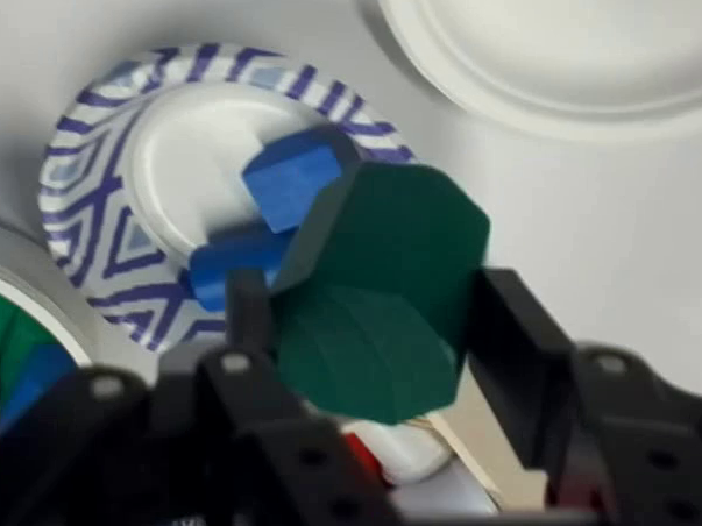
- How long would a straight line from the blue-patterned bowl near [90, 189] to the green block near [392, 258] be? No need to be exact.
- 8 in
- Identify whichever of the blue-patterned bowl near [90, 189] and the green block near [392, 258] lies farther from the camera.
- the blue-patterned bowl
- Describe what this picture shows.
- Seen from a gripper's camera, a dark green block is held between black fingers above a pale surface, with blue blocks in a purple-and-white patterned plate or bowl, a plain white plate at the upper right, and another container with green and blue items at the left edge.
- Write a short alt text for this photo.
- A black gripper holds a dark green block near a patterned paper plate or bowl with blue blocks in it.
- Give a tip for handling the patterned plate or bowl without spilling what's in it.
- Keep it level and support it from underneath, since the loose blocks inside could slide out if it tips.
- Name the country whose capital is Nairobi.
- Nairobi is the capital of Kenya.
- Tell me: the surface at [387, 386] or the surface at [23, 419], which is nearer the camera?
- the surface at [23, 419]
